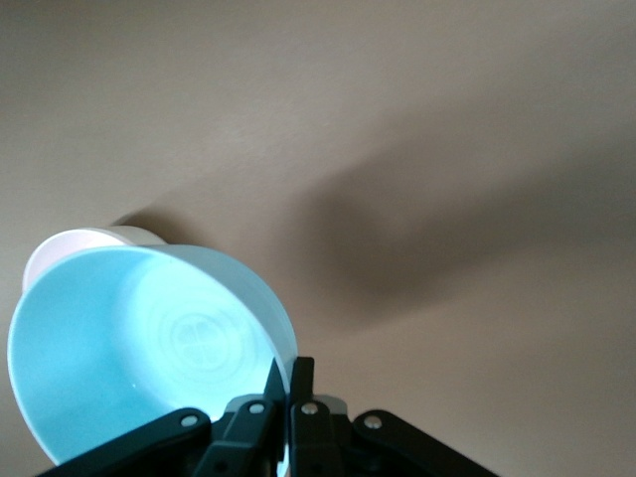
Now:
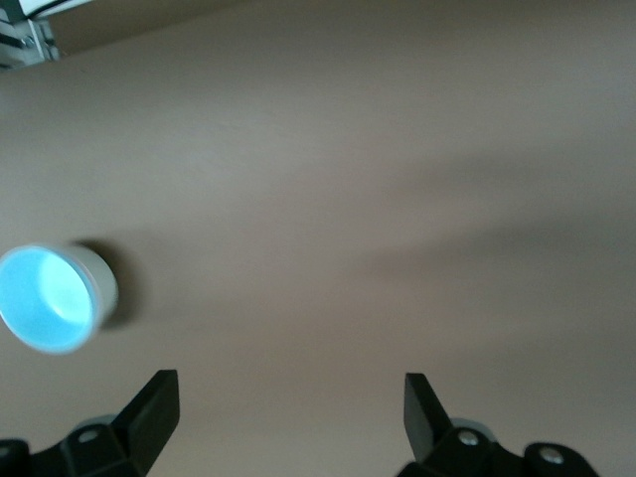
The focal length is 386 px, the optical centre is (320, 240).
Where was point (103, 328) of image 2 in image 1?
hidden
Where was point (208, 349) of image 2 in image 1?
[325, 334]
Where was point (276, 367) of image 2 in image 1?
[430, 342]
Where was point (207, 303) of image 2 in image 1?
[312, 270]
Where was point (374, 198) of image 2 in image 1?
[561, 35]
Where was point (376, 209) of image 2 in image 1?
[566, 54]
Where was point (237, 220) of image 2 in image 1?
[335, 133]
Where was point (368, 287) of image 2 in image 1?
[565, 191]
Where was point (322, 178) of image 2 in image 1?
[464, 27]
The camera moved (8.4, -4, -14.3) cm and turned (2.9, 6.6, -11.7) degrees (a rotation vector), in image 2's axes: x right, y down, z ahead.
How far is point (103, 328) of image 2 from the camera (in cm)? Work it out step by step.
In image 1: hidden, so can't triangulate
Estimated depth ≈ 47.3 cm
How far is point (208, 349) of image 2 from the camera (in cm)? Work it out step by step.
In image 1: (325, 334)
Lens distortion: small
With the camera's turn undone = (325, 334) rotated by (-2.9, -6.6, 11.7) degrees = (259, 350)
Parallax in x = 259 - 208 = 51 px
Pixels from centre = 259 - 320 = -61 px
Depth = (focal length * move right - pixels from centre * move ahead) / parallax = (386 * 8.4 - (-61) * (-14.3)) / 51 = (3242.4 - 872.3) / 51 = 2370.1 / 51 = 46.5 cm
